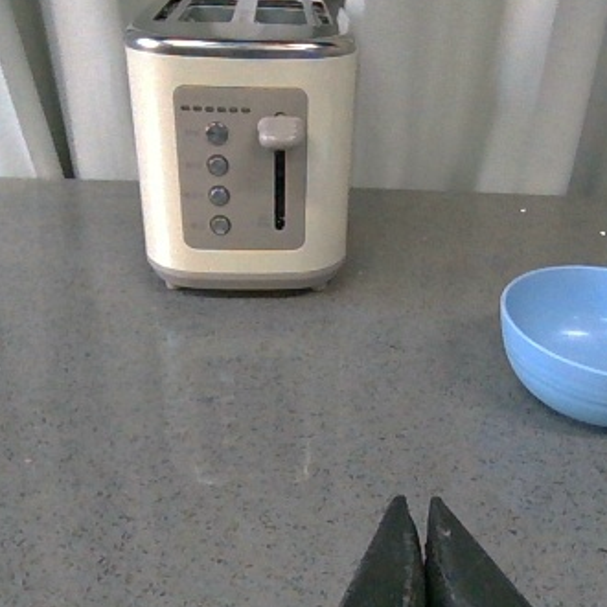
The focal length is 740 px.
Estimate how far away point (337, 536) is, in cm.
34.8
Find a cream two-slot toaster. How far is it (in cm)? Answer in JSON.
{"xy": [241, 78], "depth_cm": 45.1}
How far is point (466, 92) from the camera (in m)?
0.729
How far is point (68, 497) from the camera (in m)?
0.362
